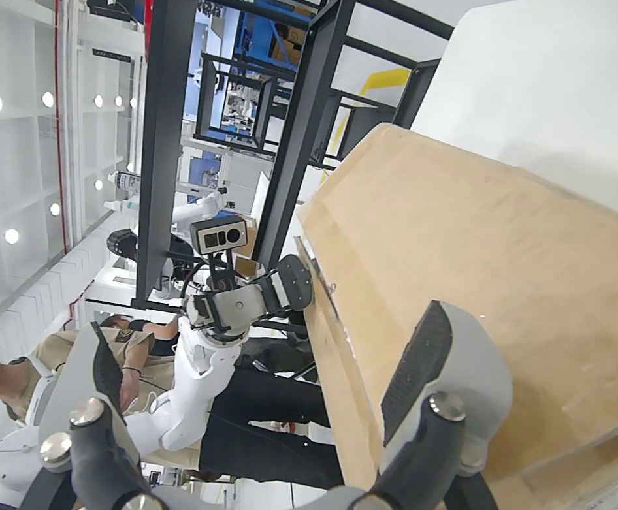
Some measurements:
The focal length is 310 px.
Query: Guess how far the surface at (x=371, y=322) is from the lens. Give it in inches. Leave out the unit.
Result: 8.1
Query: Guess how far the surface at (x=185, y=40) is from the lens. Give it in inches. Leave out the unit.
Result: 30.4
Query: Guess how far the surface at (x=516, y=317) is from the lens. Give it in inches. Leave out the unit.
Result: 5.2
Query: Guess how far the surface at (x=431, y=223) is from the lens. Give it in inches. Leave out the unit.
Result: 7.5
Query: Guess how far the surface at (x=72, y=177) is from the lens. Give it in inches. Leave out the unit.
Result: 184.6
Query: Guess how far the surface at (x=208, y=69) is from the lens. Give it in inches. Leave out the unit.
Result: 57.4
